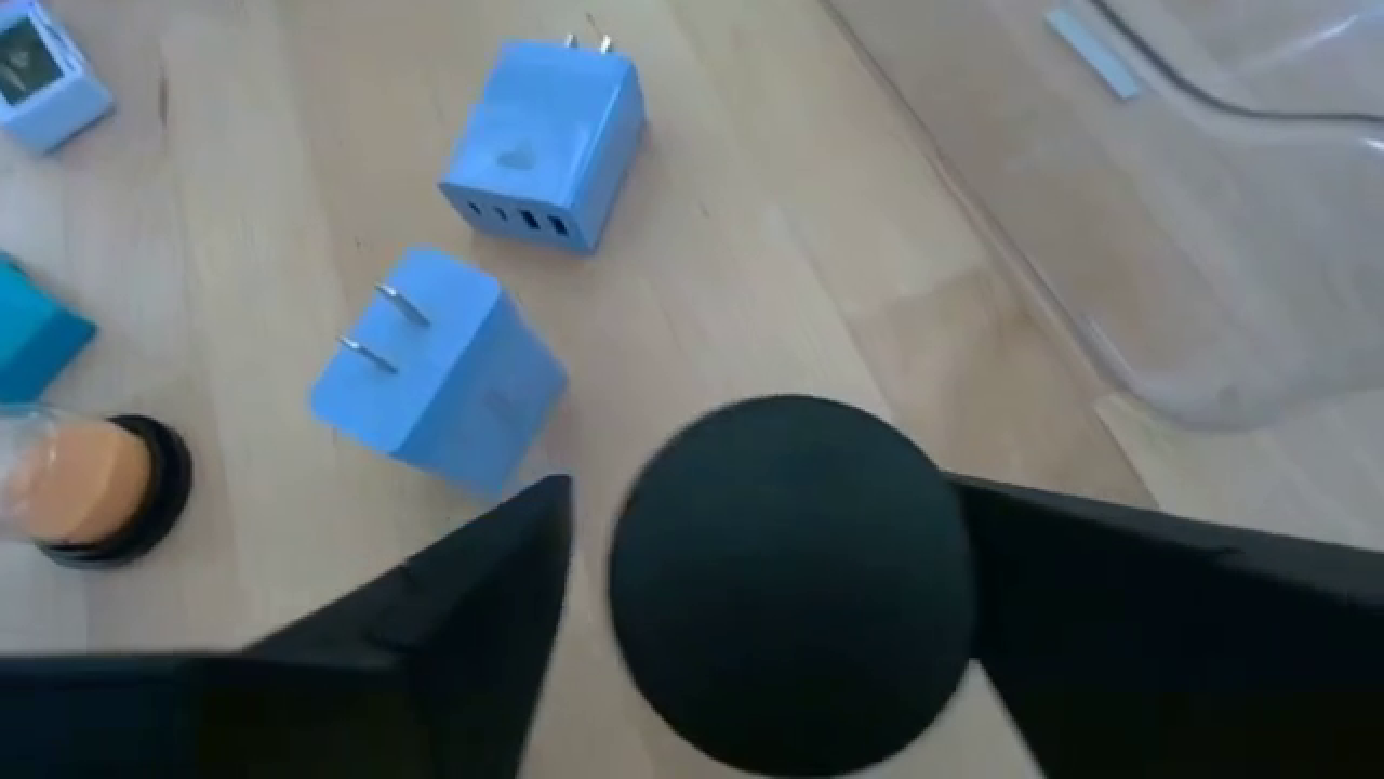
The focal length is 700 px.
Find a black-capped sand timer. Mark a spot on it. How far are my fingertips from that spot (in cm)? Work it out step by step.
Where the fingertips would meet: pixel (757, 502), depth ≈ 10.9 cm
Black-capped sand timer: pixel (788, 574), depth ≈ 7.2 cm
Ahead = object depth - fingertip depth = 7.2 - 10.9 = -3.7 cm
Right of the fingertips ≈ 0.0 cm
Down from the fingertips ≈ 0.1 cm
Total distance = √(ahead² + right² + down²) = √((-3.7)² + 0.0² + 0.1²) = 3.7 cm
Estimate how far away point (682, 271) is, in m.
0.214
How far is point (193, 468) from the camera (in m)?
0.214
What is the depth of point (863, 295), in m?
0.204
